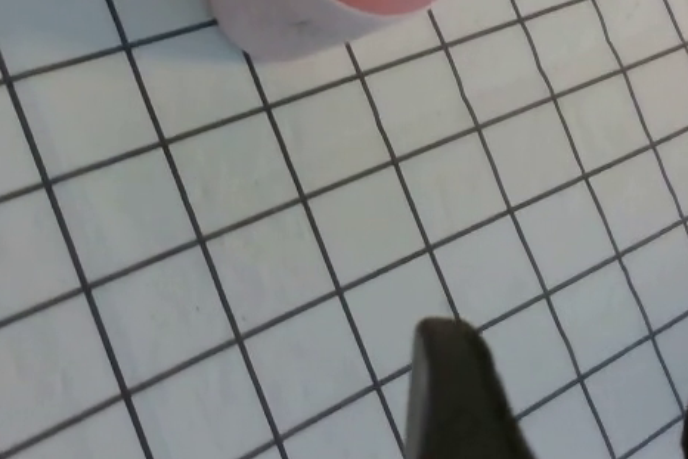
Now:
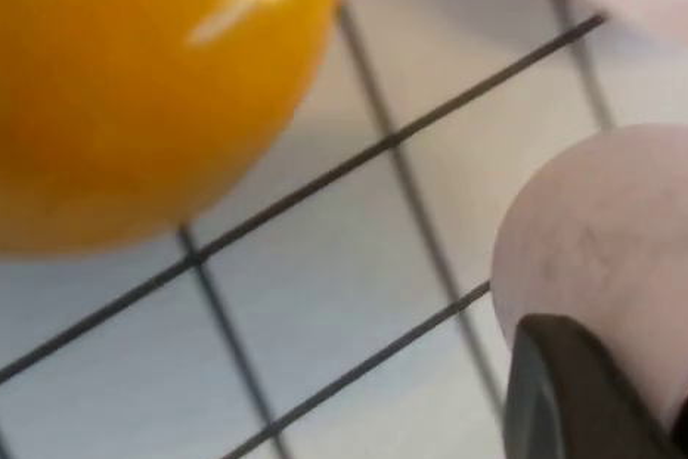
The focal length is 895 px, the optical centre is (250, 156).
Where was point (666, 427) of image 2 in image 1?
on the gripper
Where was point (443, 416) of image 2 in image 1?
[328, 57]
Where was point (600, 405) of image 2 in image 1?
on the gripper
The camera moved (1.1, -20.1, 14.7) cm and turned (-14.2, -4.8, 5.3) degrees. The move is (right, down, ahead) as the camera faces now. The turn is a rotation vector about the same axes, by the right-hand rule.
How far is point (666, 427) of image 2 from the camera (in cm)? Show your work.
Same point in image 1: it moves with the camera, so can't triangulate
Depth by eye ≈ 8.8 cm
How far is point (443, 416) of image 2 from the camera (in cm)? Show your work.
Same point in image 1: (328, 57)
Lens distortion: small
Without the rotation = (328, 57) rotated by (14.2, 4.8, -5.3) degrees = (391, -192)
Shift in y = -192 - 416 = -608 px
Pixels from centre = -192 - 156 = -348 px
Depth = (focal length * move down - pixels from centre * move ahead) / shift = (895 * (-20.1) - (-348) * 14.7) / (-608) = (-17989.5 - (-5115.6)) / (-608) = -12873.9 / (-608) = 21.2 cm
